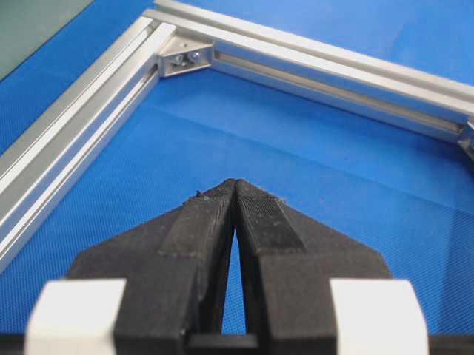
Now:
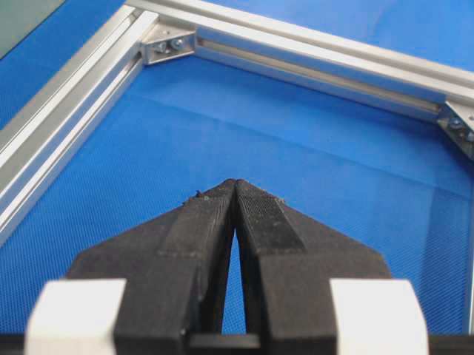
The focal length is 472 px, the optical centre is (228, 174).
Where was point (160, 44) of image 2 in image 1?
[177, 56]
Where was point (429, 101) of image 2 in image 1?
[450, 121]
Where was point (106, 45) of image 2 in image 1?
[123, 57]
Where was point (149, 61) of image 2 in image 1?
[166, 74]
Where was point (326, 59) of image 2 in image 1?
[346, 76]
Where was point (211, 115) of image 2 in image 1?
[227, 130]
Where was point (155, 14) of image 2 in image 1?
[173, 26]
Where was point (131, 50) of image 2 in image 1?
[148, 62]
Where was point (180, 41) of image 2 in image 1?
[197, 54]
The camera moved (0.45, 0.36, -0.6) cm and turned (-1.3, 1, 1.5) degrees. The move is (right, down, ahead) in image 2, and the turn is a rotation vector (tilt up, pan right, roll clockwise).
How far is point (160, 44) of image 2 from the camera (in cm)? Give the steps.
In image 1: (177, 56)
Lens distortion: small
Without the rotation = (177, 56) rotated by (1.3, -1, -1.5) degrees = (165, 46)
Disparity in x = 165 − 160 = 5 px, too small to triangulate
Depth ≈ 31.6 cm
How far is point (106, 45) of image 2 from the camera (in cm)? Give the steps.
In image 1: (123, 57)
Lens distortion: small
Without the rotation = (123, 57) rotated by (1.3, -1, -1.5) degrees = (110, 48)
Disparity in x = 110 − 106 = 4 px, too small to triangulate
Depth ≈ 30.4 cm
